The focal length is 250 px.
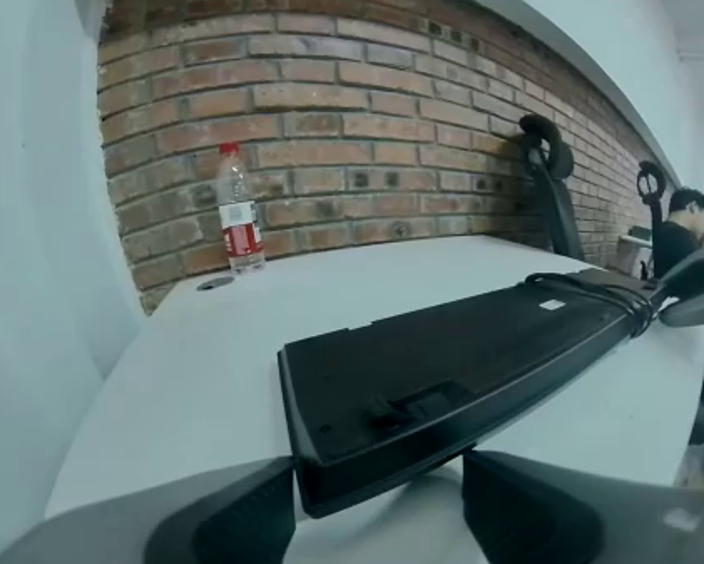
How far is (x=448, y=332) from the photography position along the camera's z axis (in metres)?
0.128

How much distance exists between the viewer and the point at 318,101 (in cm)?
48.4

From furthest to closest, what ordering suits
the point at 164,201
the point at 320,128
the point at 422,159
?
1. the point at 422,159
2. the point at 320,128
3. the point at 164,201

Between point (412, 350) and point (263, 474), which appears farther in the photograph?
point (412, 350)

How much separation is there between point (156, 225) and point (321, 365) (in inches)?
19.88

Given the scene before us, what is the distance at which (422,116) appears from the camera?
0.562 meters

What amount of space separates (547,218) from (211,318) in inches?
26.30

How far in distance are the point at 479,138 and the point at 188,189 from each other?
70.8 centimetres

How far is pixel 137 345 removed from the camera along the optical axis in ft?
0.797

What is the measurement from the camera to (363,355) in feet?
0.398

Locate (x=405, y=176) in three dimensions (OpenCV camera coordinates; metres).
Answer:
(0.122, -0.253, 0.591)

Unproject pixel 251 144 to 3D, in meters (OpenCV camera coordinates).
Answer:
(-0.192, -0.268, 0.465)

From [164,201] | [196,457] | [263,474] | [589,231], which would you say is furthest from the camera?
[589,231]

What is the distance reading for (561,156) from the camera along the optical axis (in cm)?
49.1

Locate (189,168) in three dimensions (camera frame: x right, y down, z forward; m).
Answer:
(-0.302, -0.223, 0.434)

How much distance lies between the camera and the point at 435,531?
0.230 feet

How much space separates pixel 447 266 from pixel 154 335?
432 millimetres

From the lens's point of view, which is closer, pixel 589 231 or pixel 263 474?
pixel 263 474

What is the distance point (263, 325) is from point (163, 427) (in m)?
0.140

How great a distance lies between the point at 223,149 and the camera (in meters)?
0.391

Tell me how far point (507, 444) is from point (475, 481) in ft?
0.189

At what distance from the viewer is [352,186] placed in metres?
0.555

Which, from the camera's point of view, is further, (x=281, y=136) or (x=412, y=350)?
(x=281, y=136)
